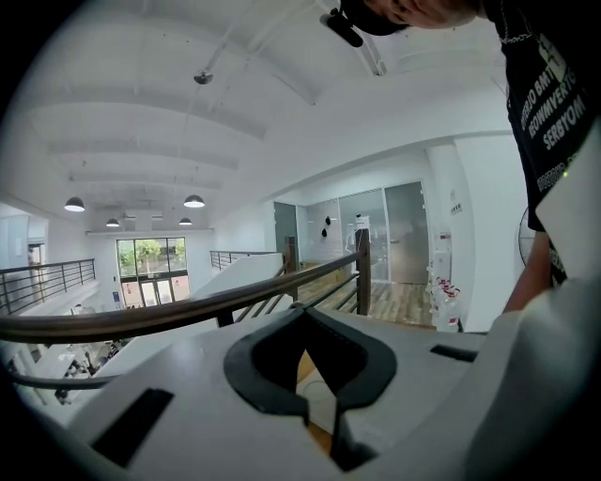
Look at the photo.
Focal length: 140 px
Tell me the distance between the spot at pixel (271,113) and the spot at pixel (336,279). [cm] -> Around 431.3 cm
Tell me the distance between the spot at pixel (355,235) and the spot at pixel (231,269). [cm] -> Around 181.1 cm
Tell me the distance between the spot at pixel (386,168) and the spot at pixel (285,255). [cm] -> Around 333.1 cm
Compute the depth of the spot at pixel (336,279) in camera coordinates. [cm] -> Around 379.7 cm
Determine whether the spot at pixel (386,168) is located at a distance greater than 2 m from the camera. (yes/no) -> Yes
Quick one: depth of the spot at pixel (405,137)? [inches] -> Around 48.8 in
